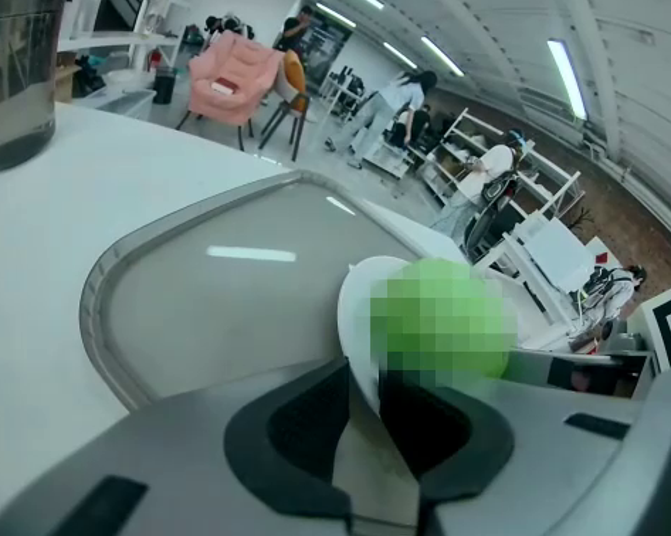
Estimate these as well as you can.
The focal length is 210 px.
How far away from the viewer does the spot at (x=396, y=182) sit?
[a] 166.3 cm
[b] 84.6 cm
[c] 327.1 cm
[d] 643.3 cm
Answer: c
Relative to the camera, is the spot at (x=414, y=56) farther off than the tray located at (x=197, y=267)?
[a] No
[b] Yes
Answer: b
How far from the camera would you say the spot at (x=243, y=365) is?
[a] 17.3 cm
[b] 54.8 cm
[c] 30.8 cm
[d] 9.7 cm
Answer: d
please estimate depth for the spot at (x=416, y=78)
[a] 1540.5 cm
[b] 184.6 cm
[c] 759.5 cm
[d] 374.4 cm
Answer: b
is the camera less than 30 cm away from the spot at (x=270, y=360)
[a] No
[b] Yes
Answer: b
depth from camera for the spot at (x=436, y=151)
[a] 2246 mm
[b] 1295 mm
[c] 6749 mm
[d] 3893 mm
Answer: d
